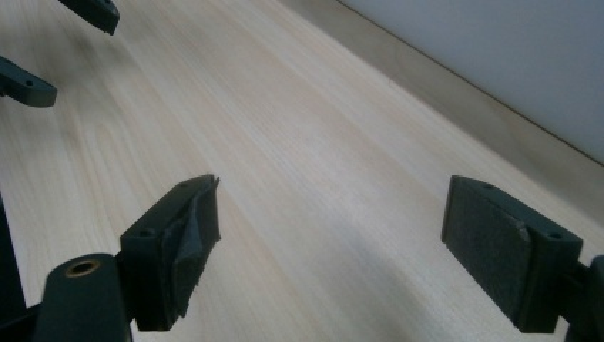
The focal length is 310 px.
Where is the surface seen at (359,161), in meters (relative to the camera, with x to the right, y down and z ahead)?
(0.032, -0.005, 0.169)

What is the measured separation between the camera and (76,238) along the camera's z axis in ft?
0.546

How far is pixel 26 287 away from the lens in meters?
0.155

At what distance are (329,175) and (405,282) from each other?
64mm

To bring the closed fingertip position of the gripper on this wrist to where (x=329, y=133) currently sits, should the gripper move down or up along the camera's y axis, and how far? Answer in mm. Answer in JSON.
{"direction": "up", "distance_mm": 28}

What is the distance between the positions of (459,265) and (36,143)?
262 mm

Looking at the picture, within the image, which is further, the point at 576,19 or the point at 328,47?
the point at 328,47

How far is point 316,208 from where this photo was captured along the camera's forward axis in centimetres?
15.9

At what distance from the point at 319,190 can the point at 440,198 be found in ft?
0.199

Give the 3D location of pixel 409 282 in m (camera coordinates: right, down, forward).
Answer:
(0.048, 0.050, 0.137)

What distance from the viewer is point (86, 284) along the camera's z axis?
2.23 inches

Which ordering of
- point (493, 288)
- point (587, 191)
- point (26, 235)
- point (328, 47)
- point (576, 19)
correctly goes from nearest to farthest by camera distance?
1. point (493, 288)
2. point (576, 19)
3. point (587, 191)
4. point (26, 235)
5. point (328, 47)

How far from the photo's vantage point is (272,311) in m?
0.137

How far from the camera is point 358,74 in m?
0.200

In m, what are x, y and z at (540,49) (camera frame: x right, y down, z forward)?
(0.106, -0.054, 0.136)

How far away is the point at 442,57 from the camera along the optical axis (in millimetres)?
188

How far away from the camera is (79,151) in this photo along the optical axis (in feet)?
0.642

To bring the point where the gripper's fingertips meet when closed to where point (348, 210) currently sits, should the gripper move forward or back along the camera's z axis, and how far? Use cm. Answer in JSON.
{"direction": "forward", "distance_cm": 4.4}

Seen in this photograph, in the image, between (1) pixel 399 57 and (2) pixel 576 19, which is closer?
(2) pixel 576 19

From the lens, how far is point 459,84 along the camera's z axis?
0.186m

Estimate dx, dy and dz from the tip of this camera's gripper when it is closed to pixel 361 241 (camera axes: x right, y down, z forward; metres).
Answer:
(0.020, 0.027, 0.035)

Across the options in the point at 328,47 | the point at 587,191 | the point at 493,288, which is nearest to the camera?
the point at 493,288

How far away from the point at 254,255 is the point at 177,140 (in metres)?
0.090

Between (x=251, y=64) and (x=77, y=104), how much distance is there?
12.6cm

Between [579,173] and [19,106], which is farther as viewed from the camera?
[19,106]

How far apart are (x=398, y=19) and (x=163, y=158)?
17.0 centimetres

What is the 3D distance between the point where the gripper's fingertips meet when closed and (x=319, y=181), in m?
0.053
